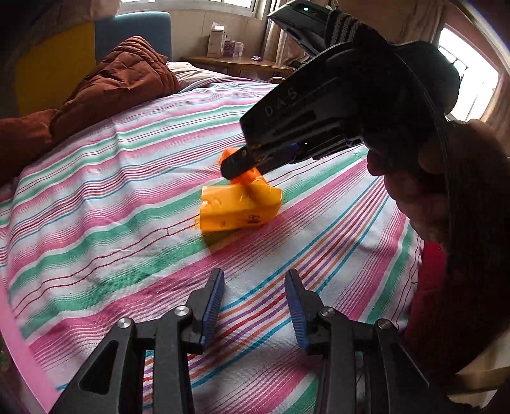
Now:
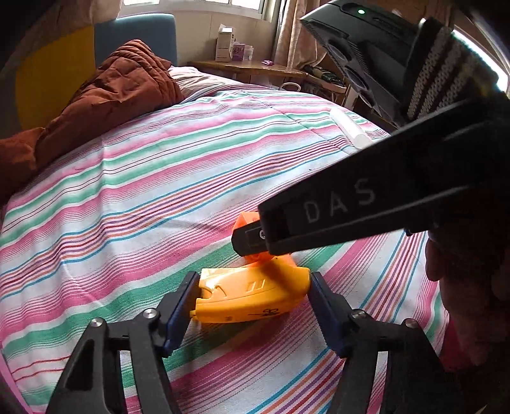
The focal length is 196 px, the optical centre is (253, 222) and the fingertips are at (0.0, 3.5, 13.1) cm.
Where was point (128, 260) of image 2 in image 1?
[144, 192]
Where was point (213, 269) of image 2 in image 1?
[211, 187]
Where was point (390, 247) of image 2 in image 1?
[355, 194]
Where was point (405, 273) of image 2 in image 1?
[370, 213]
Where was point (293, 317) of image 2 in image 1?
[271, 228]
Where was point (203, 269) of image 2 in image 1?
[204, 188]
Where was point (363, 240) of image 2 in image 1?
[330, 186]
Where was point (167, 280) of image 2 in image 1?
[176, 203]
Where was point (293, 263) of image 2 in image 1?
[269, 185]
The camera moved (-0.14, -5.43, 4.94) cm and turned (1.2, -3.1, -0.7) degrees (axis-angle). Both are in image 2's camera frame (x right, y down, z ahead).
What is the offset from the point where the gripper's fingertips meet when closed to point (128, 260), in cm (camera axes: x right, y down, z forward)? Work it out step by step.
In image 1: (144, 192)
Lens distortion: too large to triangulate
Depth ~ 12.3 cm
Right of the camera ~ -9.3 cm
Down from the camera ~ 2.8 cm
Offset = (right, down, depth) - fingertips = (-9.3, 2.8, 12.3) - (0.0, 3.5, 13.1) = (-9.3, -0.7, -0.8) cm
Would closing now pinch that exact spot? no
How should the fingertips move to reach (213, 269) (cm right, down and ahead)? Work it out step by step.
In image 1: (211, 187)
Lens distortion: small
With the camera's turn undone = (211, 187) rotated by (-1.2, 3.1, 0.7) degrees = (223, 191)
Parallax in y = 191 - 269 = -78 px
Pixels from centre = 191 - 222 = -31 px
Depth = (focal length * move down - pixels from centre * move ahead) / parallax = (196 * (-5.43) - (-31) * 4.94) / (-78) = (-1064.28 - (-153.14)) / (-78) = -911.14 / (-78) = 11.7 cm
Right of the camera = (x - centre x) * depth / focal length = (213 - 253) * 11.7 / 196 = -2.4 cm
Down from the camera = (y - centre y) * depth / focal length = (269 - 222) * 11.7 / 196 = 2.8 cm
Offset = (right, down, depth) - fingertips = (-2.4, 2.8, 11.7) - (0.0, 3.5, 13.1) = (-2.4, -0.7, -1.4) cm
Would closing now pinch that exact spot? maybe
